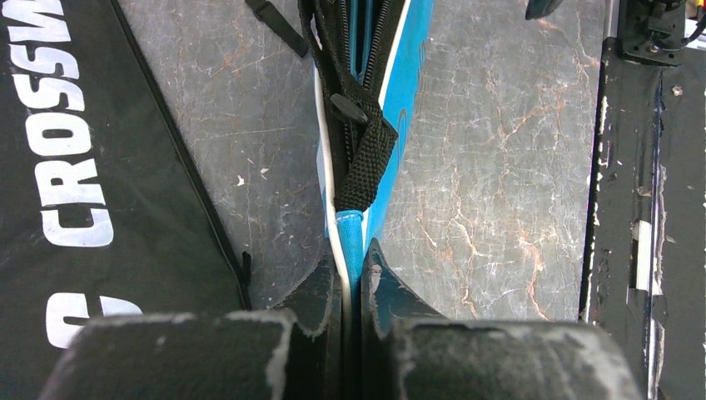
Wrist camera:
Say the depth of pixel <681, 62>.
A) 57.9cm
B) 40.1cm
B) 40.1cm
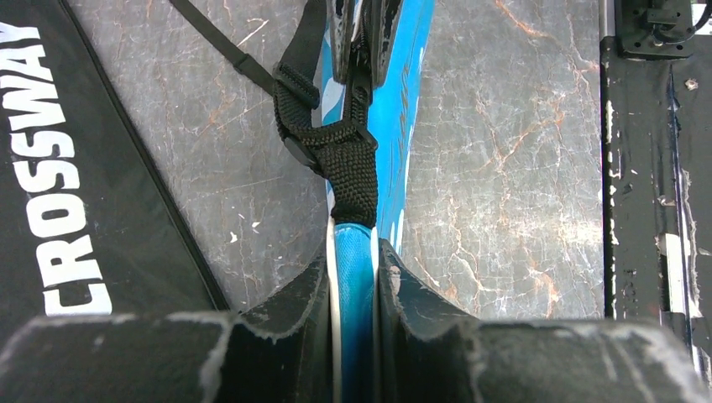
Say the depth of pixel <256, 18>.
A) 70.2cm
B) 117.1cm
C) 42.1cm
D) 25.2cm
C) 42.1cm
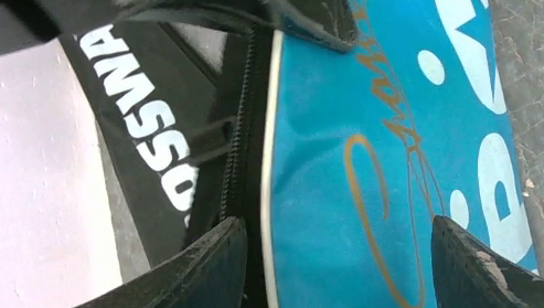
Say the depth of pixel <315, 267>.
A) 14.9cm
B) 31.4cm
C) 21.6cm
A) 14.9cm
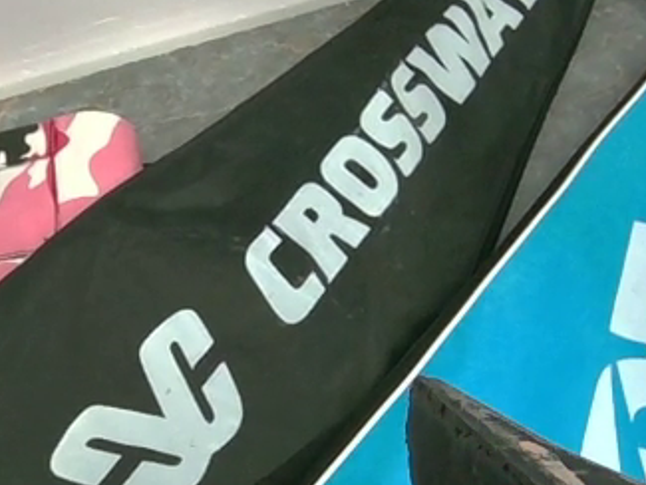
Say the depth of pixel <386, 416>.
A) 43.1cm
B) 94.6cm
A) 43.1cm
